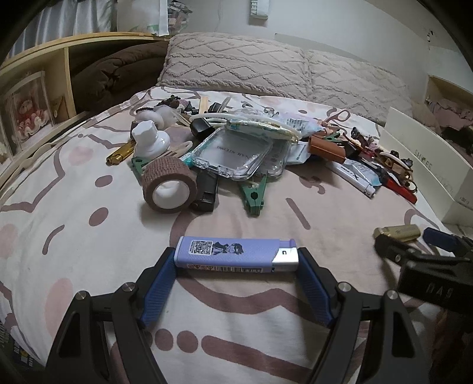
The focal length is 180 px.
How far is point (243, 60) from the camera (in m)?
0.58
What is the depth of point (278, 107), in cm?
43.6
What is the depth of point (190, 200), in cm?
14.4
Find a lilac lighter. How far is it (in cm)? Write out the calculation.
Location: (206, 253)
Edges: (235, 271), (236, 238)
Size in pixels = sqrt((236 - 235)^2 + (271 - 238)^2) = 33 px
Actual size ≈ 2.1 cm
Distance = focal length * actual size / size in pixels = 180 * 2.1 / 33 = 11.5 cm
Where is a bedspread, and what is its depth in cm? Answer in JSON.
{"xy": [271, 335], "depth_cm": 7.7}
